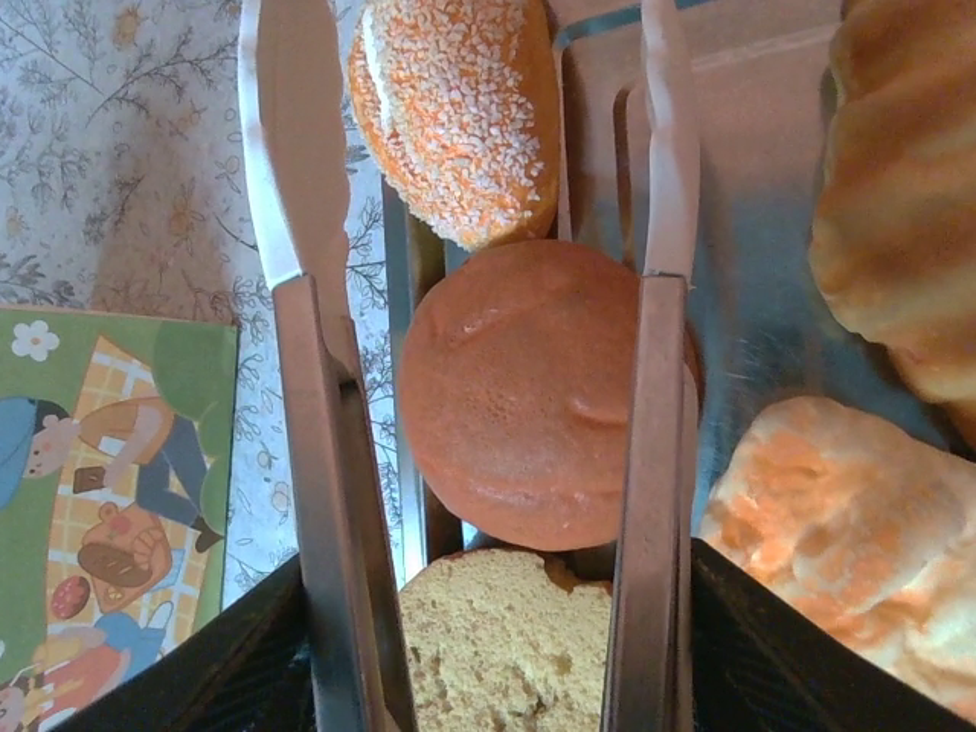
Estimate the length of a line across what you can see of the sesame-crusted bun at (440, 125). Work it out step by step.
Real size ≈ 6.1 cm
Edges: (360, 125), (558, 125)
Apparent size = 558 − 360 = 198 px
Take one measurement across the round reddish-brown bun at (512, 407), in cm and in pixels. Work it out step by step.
Real size ≈ 8.7 cm
Edges: (501, 538), (527, 242)
Apparent size = √((527 − 501)² + (538 − 242)²) = 297 px
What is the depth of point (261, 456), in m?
0.263
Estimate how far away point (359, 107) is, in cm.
18.5
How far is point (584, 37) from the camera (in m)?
0.200
